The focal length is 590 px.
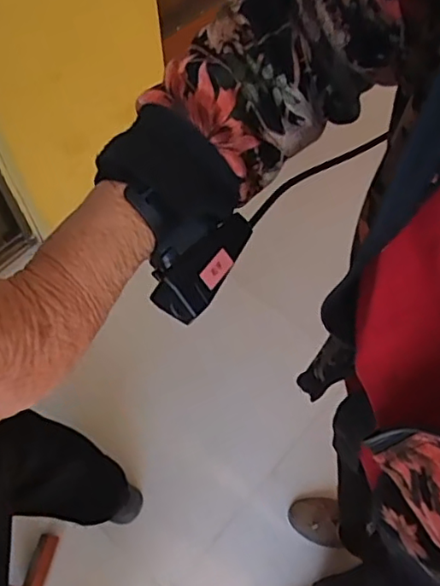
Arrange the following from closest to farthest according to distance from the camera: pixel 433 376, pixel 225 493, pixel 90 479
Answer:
pixel 433 376 < pixel 90 479 < pixel 225 493

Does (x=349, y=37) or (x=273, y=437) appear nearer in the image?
(x=349, y=37)

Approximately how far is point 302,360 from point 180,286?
1.01 m

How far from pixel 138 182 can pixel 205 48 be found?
0.09m

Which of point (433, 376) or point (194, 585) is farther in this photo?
point (194, 585)

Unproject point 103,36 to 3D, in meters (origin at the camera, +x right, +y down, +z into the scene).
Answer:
(-0.245, -0.546, 1.291)

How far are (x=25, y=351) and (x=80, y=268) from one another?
49 mm

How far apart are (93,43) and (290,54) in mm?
1080

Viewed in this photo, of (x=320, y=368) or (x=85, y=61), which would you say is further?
(x=85, y=61)

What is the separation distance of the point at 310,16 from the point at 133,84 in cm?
124.3

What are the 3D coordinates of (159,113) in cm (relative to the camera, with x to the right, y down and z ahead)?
(-3.2, -9.6, 32.3)

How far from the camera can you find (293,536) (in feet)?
3.88

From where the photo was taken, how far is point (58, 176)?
1.46 meters

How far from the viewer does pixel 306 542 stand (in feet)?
3.84

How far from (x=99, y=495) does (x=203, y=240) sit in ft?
2.75

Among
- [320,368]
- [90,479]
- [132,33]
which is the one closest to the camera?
[320,368]

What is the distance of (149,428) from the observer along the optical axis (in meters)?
1.24

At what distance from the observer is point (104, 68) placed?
1349 mm

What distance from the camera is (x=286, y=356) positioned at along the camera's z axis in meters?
1.31

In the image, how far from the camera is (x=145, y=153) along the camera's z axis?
1.041ft

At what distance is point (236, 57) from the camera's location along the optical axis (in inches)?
12.55

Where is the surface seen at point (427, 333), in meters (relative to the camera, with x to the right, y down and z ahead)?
(0.106, 0.021, 0.294)

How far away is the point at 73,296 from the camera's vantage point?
29.9 cm
